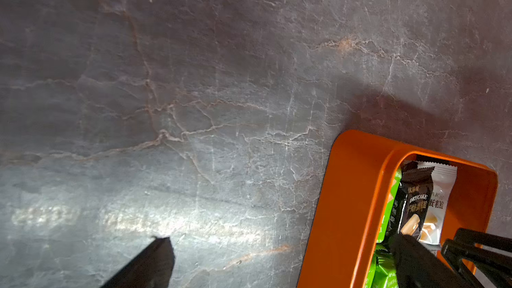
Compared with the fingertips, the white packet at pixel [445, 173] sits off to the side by 17.5 centimeters to the right.
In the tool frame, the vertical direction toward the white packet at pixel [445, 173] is down.
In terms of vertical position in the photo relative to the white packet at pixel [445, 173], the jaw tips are further down.
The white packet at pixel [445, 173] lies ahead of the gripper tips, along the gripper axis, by 13.5 centimeters.
